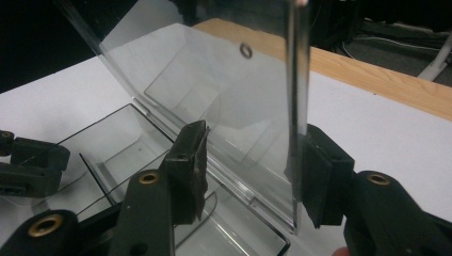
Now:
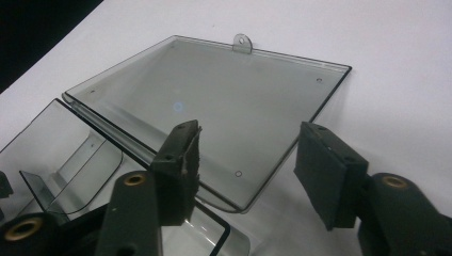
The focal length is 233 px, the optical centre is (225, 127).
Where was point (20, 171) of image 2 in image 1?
[80, 153]
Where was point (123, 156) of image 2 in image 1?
hidden
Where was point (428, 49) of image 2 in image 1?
[424, 161]
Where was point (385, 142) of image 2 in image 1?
hidden
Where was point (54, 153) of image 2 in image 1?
[108, 148]
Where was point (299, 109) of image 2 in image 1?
hidden
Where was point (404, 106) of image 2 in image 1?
hidden
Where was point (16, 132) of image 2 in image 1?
[60, 116]
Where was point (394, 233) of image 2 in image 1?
on the gripper
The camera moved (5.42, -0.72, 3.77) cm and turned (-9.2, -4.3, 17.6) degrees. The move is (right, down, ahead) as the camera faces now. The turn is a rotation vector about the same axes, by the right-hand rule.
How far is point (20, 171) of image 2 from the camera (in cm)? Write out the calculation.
In image 1: (80, 153)
Lens distortion: small
With the camera's turn undone = (80, 153) rotated by (9.2, 4.3, -17.6) degrees = (113, 153)
Parallax in x = 113 - 20 = 93 px
Pixels from centre = 113 - 225 = -112 px
Depth = (focal length * move right - pixels from centre * move ahead) / parallax = (233 * 5.42 - (-112) * 3.77) / 93 = (1262.86 - (-422.24)) / 93 = 1685.1 / 93 = 18.1 cm
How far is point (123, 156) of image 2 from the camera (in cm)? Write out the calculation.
In image 1: hidden, so can't triangulate
Depth by eye ≈ 18.3 cm
